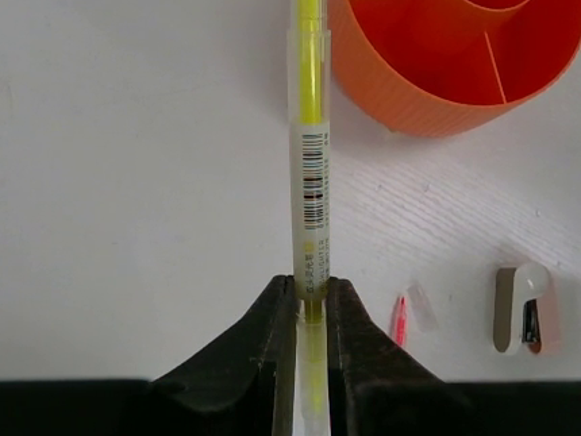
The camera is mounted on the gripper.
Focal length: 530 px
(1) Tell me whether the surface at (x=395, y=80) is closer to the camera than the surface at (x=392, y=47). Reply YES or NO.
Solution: YES
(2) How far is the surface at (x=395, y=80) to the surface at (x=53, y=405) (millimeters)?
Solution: 271 millimetres
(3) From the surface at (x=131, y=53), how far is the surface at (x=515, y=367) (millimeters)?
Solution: 342 millimetres
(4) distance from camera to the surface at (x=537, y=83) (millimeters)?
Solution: 301 millimetres
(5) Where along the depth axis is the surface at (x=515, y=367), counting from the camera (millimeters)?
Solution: 364 millimetres
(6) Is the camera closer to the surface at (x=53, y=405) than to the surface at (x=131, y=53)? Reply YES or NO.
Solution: YES
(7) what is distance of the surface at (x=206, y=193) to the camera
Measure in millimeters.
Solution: 354 millimetres
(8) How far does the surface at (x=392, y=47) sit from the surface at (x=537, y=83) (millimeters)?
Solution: 89 millimetres
